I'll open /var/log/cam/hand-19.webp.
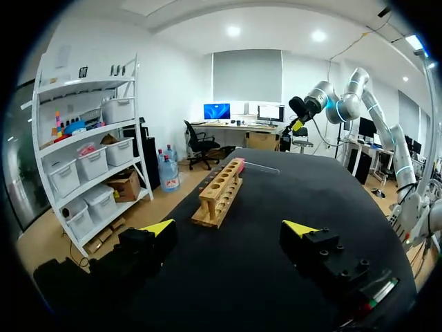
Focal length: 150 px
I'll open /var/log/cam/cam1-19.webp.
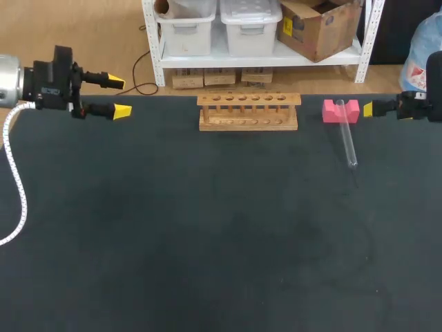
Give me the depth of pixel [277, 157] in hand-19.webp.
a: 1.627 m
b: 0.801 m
b
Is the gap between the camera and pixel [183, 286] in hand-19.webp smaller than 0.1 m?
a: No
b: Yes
a
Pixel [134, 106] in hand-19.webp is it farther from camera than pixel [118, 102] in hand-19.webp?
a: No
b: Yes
b
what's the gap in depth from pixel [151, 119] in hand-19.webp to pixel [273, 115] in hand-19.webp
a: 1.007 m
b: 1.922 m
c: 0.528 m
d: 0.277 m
c
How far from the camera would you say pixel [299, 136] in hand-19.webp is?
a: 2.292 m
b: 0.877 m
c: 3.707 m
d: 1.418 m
a
